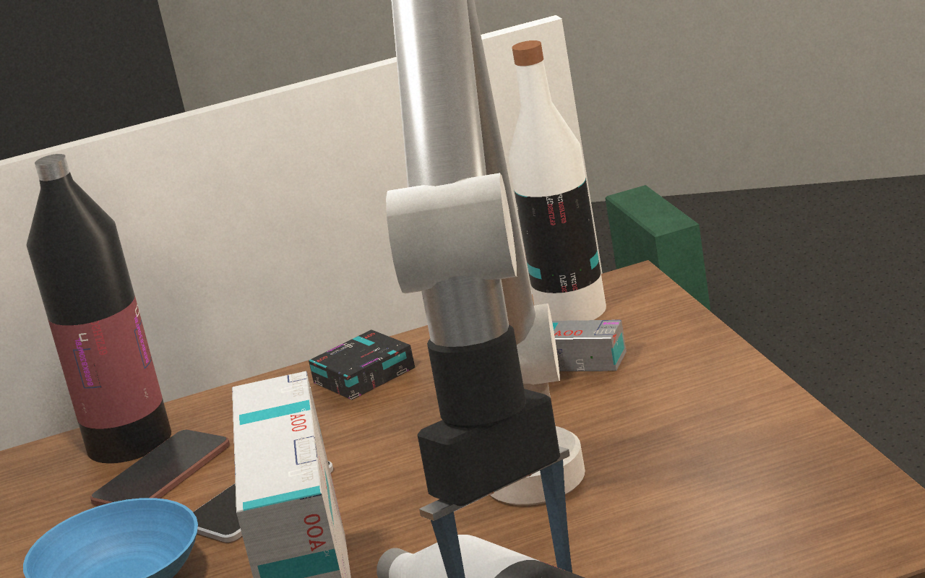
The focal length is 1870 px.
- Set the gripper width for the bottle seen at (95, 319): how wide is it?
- 0.3 ft
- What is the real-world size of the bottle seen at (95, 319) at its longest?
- 1.0 ft
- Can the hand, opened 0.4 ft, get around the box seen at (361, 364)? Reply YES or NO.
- YES
